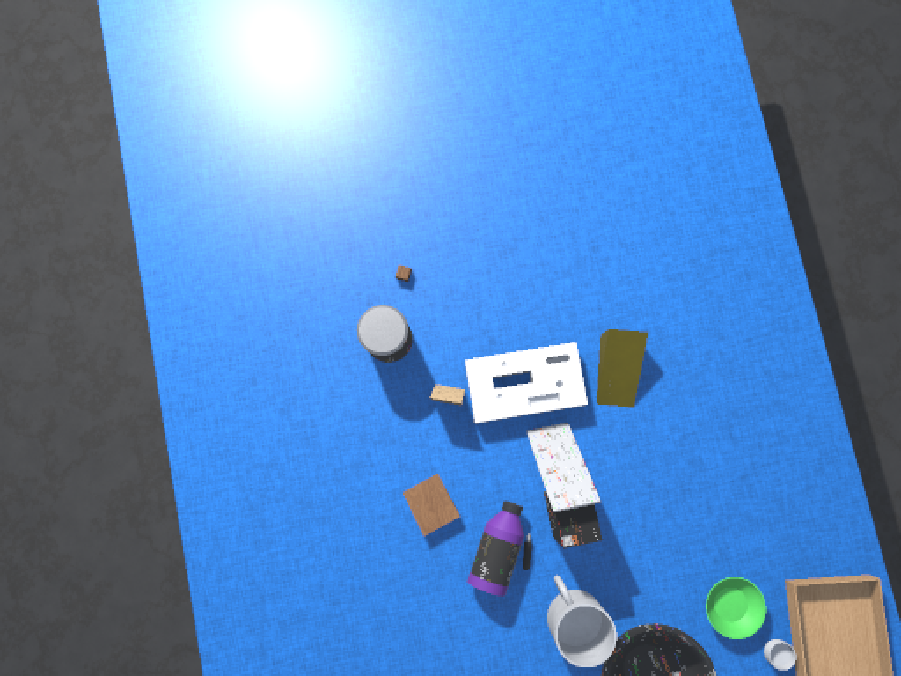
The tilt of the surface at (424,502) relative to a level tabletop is 18°.
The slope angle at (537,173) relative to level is 0°.
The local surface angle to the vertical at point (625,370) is 58°.
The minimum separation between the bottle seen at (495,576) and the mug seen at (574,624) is 2.3 inches.
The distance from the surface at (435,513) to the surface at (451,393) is 7.2 inches.
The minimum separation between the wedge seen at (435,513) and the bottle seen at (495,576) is 1.6 inches.
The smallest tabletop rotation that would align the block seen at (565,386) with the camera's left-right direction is 9°.
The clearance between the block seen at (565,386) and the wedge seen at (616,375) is 0.7 inches.
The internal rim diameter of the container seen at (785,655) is 1.5 inches.
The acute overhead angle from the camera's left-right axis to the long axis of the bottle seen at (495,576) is 71°.
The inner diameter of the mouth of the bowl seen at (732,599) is 3.3 inches.
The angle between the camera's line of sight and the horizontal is 83°.
